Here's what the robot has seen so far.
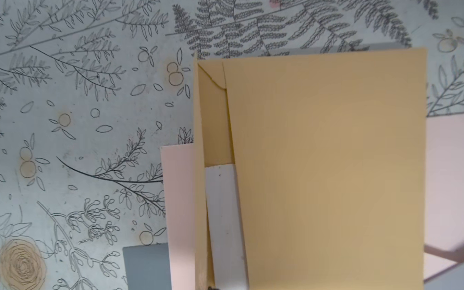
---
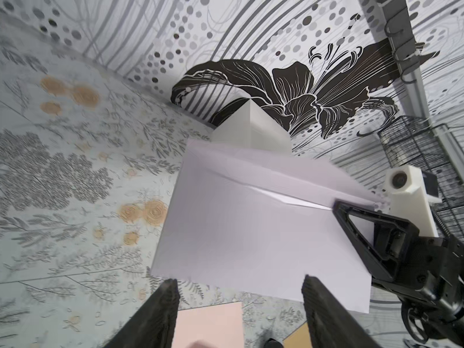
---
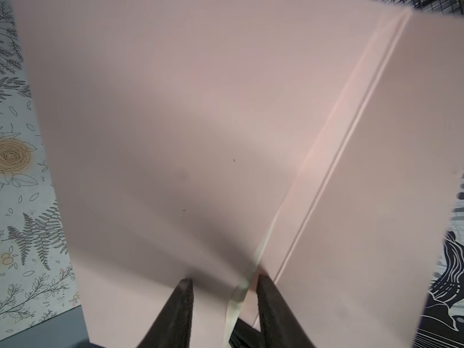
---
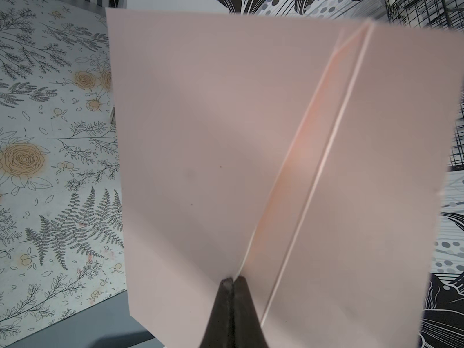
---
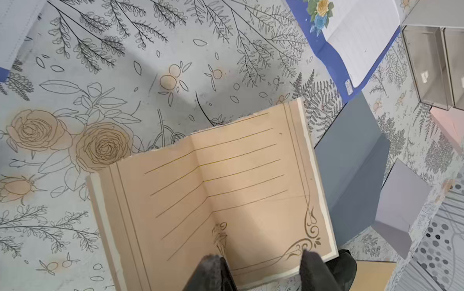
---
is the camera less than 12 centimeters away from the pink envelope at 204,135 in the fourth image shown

yes

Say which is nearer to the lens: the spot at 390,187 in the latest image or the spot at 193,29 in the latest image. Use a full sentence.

For the spot at 390,187 in the latest image versus the spot at 193,29 in the latest image, closer to the camera is the spot at 193,29 in the latest image.

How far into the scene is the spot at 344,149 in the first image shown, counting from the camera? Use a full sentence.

The z-distance from the camera to the spot at 344,149 in the first image shown is 12.5 centimeters.

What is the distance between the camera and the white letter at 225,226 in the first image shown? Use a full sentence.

In camera coordinates, the white letter at 225,226 in the first image shown has a depth of 12.3 centimeters.

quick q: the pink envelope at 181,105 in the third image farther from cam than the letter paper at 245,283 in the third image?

no

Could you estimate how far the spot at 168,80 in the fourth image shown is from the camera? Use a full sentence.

The depth of the spot at 168,80 in the fourth image shown is 8.1 centimeters.

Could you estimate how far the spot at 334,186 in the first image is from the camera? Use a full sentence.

The spot at 334,186 in the first image is at a depth of 12.3 centimeters.

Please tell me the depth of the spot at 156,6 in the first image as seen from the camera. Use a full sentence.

The camera sees the spot at 156,6 in the first image at a depth of 14.0 centimeters.

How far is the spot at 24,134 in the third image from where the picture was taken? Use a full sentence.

The estimated depth of the spot at 24,134 in the third image from the camera is 25.2 centimeters.

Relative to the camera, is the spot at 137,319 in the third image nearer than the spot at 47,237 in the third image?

yes

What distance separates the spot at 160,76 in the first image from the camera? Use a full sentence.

The camera is separated from the spot at 160,76 in the first image by 13.9 centimeters.

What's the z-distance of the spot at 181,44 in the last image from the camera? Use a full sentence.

The distance between the lens and the spot at 181,44 in the last image is 20.4 centimeters.

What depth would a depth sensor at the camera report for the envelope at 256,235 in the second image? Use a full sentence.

The distance from the camera to the envelope at 256,235 in the second image is 18.6 centimeters.

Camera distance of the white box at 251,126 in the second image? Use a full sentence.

In camera coordinates, the white box at 251,126 in the second image has a depth of 40.9 centimeters.

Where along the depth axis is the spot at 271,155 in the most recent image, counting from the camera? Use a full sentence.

The camera is separated from the spot at 271,155 in the most recent image by 21.1 centimeters.

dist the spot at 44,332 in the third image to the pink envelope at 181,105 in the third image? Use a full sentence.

The straight-line distance between the spot at 44,332 in the third image and the pink envelope at 181,105 in the third image is 36.3 centimeters.

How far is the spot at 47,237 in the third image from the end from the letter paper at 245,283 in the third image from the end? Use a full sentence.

The spot at 47,237 in the third image from the end and the letter paper at 245,283 in the third image from the end are 30.9 centimeters apart.

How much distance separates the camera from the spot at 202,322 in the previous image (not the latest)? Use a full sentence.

The camera is separated from the spot at 202,322 in the previous image (not the latest) by 6.5 centimeters.

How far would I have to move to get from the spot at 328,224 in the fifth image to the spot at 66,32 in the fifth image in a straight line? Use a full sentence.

The vector from the spot at 328,224 in the fifth image to the spot at 66,32 in the fifth image has a length of 22.4 centimeters.

